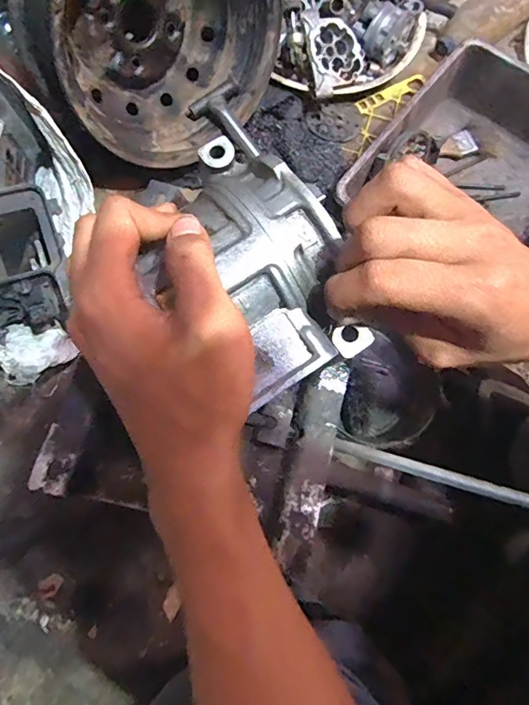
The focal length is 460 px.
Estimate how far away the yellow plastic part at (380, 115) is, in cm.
88.4
